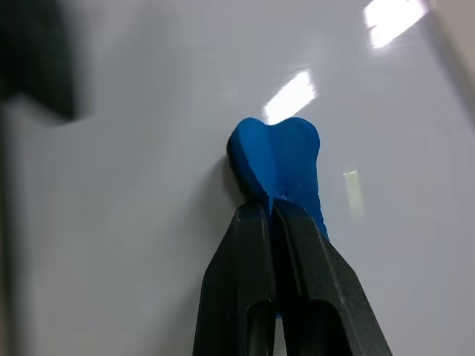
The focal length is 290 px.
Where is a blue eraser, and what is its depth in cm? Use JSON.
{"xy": [272, 159], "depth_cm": 11.0}
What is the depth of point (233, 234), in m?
0.072
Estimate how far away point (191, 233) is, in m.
0.108
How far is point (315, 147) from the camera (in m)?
0.114
